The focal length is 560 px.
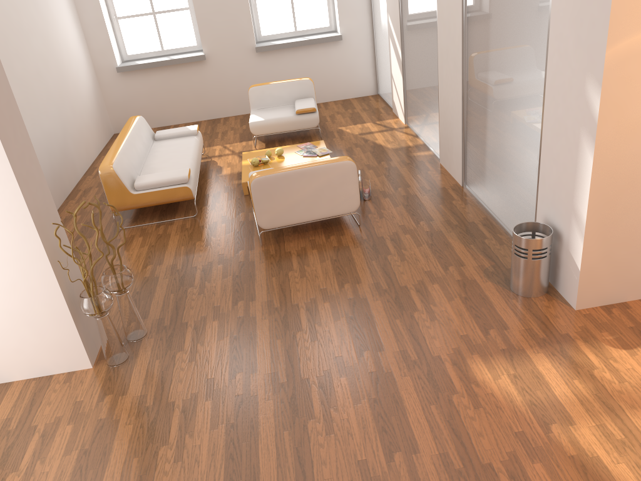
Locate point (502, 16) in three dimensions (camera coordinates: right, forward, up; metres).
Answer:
(1.31, 3.99, 1.61)

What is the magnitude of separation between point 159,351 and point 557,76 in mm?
3060

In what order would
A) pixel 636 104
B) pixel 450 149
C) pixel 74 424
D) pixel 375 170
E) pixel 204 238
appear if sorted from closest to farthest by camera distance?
pixel 636 104, pixel 74 424, pixel 204 238, pixel 450 149, pixel 375 170

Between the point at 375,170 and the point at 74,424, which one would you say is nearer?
the point at 74,424

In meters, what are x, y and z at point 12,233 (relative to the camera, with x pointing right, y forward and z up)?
(-1.75, 3.16, 0.04)

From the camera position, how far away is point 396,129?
731 cm

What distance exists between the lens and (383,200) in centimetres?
539

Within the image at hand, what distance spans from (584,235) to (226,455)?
2.40m

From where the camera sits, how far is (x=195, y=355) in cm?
363

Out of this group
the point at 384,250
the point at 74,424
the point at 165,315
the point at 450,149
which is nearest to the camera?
the point at 74,424

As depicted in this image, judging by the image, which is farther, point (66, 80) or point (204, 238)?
point (66, 80)

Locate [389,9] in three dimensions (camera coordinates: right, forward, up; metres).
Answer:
(0.91, 7.26, 3.02)

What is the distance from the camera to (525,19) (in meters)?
3.65

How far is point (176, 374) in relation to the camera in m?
3.49

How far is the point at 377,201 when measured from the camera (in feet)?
17.7

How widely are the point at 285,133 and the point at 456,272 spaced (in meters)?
4.27

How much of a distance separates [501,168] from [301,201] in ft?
5.41

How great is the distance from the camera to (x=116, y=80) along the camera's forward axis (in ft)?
27.8

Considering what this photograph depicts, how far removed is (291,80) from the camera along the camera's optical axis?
763 centimetres

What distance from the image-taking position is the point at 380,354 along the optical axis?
3.42 m

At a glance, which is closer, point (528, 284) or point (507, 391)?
point (507, 391)

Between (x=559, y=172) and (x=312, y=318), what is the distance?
187 centimetres

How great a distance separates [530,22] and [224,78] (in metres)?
5.91
